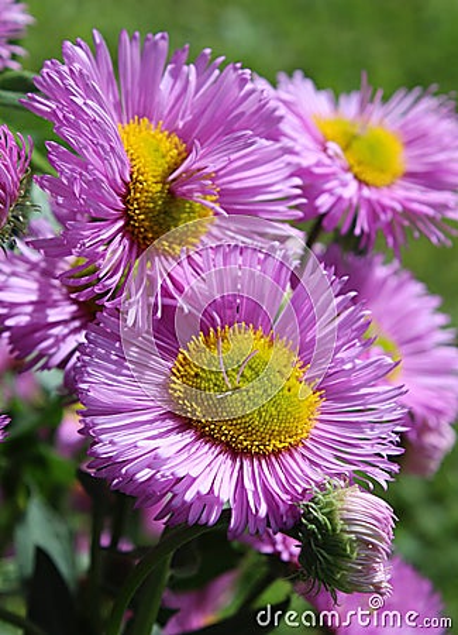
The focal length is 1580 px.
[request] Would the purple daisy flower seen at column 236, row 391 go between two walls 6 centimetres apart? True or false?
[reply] True.
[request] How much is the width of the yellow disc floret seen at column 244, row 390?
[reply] It's about 1.8 centimetres across.
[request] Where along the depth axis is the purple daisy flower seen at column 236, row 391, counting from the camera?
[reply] 19.0 centimetres, roughly.
